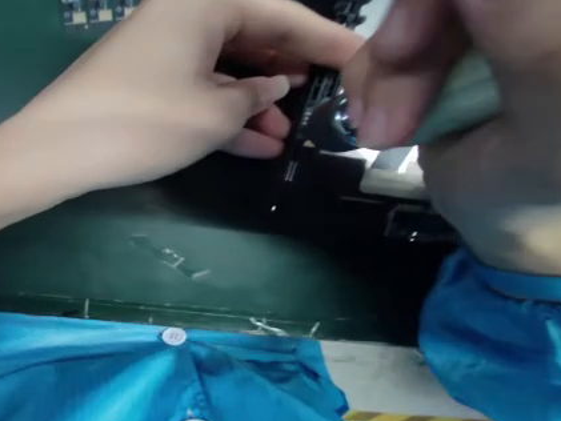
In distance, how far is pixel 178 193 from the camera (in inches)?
8.67

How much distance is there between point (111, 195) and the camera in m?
0.204

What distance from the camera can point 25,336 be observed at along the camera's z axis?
0.298 meters

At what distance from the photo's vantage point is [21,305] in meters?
0.188

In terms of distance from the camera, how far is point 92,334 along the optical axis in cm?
31.6

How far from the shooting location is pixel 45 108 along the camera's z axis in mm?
127

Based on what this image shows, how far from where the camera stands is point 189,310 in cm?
23.3
